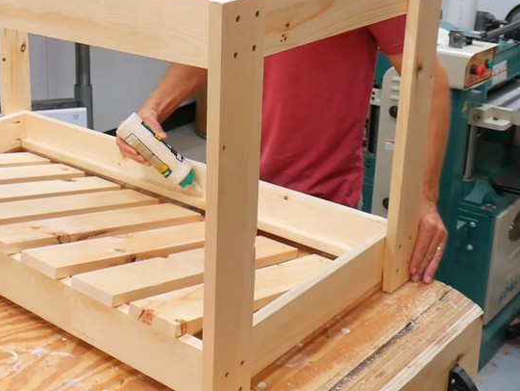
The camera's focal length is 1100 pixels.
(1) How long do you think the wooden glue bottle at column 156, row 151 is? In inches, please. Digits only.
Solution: 7.5
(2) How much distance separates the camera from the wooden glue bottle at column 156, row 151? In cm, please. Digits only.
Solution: 215.7
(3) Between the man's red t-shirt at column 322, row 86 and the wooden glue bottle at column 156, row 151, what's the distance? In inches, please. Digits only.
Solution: 18.0
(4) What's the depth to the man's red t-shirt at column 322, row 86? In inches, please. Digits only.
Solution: 94.0
